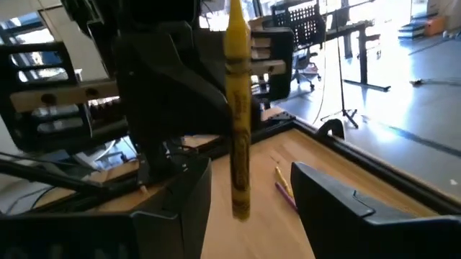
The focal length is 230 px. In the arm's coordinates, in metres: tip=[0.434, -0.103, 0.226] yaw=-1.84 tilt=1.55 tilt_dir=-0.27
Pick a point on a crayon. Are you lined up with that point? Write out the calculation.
Crayon: at (237, 107)
Spot straight below the gripper: below the image
Error right in the image ≈ -0.001 m
Error up in the image ≈ -0.012 m, ignoring height (the point only appears above the landing spot because of the viewpoint)
Image right, in the arm's axes = (cos(yaw), sin(yaw)) = (cos(-1.84), sin(-1.84)) = (-0.266, -0.964)
Image up, in the arm's axes = (-sin(yaw), cos(yaw)) = (0.964, -0.266)
Move = error right · image right + error up · image up = -0.001 · (-0.266, -0.964) + (-0.012) · (0.964, -0.266) = (-0.011, 0.004) m
Target = tip + move = (0.434, -0.103) + (-0.011, 0.004) = (0.423, -0.099) m
Length of the move = √((-0.011)² + 0.004²) = 0.012 m
Lined up (within 0.02 m)? 0.012 < 0.02, so yes
